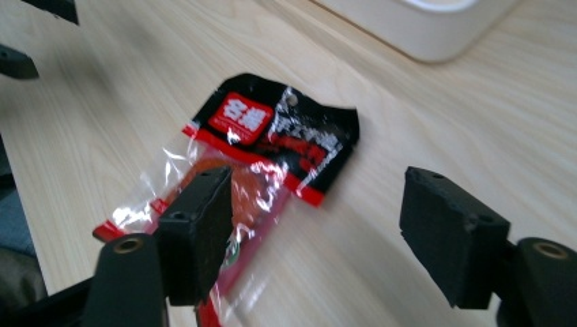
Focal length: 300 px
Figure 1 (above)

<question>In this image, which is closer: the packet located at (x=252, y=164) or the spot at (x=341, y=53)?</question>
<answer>packet located at (x=252, y=164)</answer>
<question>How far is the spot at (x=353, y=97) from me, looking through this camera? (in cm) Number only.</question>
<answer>20.3</answer>
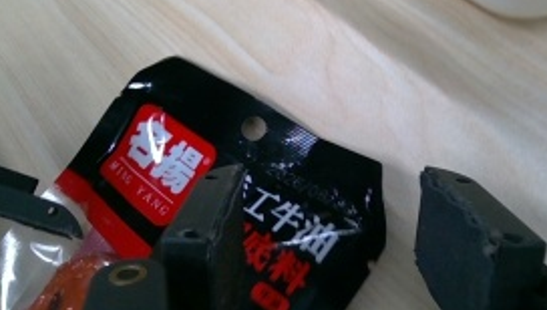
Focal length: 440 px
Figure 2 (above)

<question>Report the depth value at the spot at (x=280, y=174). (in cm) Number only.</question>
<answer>13.7</answer>
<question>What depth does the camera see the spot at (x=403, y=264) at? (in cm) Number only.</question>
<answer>12.6</answer>
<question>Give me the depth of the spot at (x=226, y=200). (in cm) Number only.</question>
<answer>8.5</answer>
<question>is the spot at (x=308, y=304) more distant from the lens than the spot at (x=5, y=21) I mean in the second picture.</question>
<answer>nope</answer>
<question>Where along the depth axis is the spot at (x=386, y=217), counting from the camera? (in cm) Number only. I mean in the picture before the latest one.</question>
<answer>16.6</answer>
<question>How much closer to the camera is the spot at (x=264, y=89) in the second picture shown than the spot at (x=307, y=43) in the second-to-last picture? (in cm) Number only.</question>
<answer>7.5</answer>
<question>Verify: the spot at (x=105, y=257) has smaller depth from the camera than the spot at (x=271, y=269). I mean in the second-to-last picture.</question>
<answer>yep</answer>
